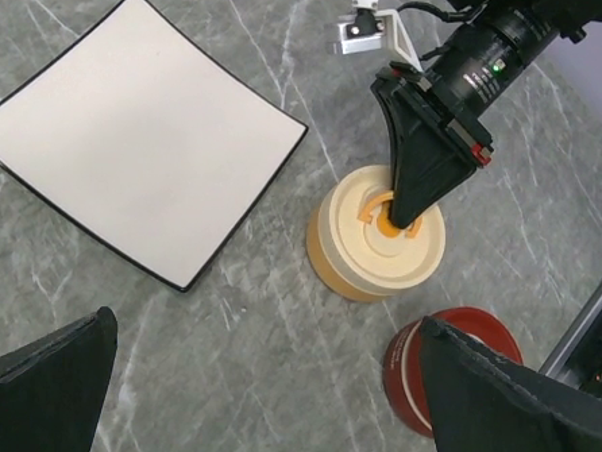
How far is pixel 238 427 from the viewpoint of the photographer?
424 millimetres

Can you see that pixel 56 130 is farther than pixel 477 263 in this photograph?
No

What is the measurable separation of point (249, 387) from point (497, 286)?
304 millimetres

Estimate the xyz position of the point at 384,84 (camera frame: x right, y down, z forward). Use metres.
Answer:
(0.064, -0.108, 0.417)

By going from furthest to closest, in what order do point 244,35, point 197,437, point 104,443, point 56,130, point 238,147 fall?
point 244,35 → point 238,147 → point 56,130 → point 197,437 → point 104,443

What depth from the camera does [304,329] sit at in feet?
1.566

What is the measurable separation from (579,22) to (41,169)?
41.5cm

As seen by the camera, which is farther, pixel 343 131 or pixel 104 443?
pixel 343 131

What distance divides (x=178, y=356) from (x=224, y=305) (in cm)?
6.0

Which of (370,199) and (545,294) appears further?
(545,294)

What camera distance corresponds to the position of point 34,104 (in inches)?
17.41

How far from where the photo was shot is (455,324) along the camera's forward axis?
464 millimetres

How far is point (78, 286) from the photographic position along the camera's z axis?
0.417 metres

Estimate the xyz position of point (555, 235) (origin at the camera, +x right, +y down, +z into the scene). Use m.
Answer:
(0.308, 0.012, 0.645)

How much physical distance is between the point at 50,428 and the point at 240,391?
0.345 m

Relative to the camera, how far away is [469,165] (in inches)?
16.92

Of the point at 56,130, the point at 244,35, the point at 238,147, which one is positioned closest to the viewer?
the point at 56,130

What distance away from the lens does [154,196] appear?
455 mm

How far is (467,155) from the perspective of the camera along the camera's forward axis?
420 millimetres

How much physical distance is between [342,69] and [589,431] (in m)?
0.575

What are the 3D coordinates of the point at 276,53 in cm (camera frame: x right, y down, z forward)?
(-2.7, -18.5, 58.0)

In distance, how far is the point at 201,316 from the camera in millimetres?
446

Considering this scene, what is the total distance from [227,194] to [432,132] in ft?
0.605
